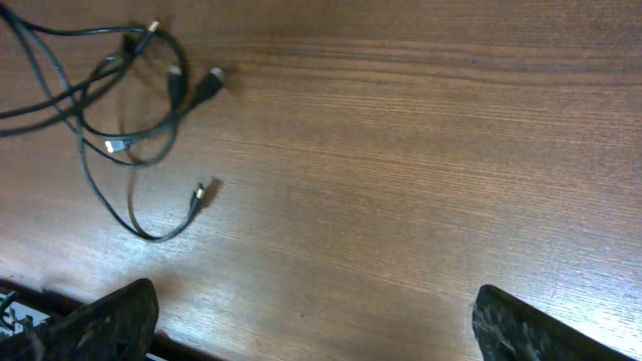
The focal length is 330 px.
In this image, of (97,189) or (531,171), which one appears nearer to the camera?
(531,171)

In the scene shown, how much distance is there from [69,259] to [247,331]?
29.2 cm

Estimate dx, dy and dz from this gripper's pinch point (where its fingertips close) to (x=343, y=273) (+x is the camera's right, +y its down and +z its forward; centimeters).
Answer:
(2.4, 5.4, 21.4)

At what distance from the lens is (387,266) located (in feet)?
0.962

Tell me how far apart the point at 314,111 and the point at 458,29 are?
0.454 feet

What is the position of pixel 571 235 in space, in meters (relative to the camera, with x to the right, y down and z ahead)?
(0.190, 0.042, 0.242)

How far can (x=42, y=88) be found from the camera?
44.6cm

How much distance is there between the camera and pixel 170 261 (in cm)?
38.4

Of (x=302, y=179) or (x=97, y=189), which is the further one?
(x=97, y=189)

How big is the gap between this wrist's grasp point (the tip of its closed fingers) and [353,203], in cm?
20.9

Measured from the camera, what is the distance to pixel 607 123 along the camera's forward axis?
231mm

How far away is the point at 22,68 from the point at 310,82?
0.444 m

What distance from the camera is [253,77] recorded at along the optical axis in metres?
0.329

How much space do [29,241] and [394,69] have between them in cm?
56.5

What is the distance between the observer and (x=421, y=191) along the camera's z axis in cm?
27.9

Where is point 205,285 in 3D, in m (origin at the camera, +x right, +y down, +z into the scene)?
(-0.128, 0.120, 0.368)

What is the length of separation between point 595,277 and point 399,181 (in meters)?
0.159

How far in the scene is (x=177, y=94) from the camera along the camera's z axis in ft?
1.188

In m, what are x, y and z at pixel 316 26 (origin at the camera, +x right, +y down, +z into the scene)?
(-0.002, -0.143, 0.302)

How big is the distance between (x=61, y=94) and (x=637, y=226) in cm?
62.3

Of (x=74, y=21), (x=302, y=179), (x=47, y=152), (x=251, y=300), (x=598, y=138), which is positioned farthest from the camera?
(x=47, y=152)

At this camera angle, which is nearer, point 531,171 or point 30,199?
point 531,171

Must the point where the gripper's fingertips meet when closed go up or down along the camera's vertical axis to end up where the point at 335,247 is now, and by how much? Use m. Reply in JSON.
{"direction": "down", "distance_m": 0.029}

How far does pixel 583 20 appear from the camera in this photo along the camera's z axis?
0.232m

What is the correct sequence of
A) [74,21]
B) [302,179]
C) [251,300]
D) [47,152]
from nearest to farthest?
[302,179], [251,300], [74,21], [47,152]

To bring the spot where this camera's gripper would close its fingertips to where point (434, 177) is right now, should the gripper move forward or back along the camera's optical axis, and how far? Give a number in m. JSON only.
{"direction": "forward", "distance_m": 0.179}

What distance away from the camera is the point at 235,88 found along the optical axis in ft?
1.107
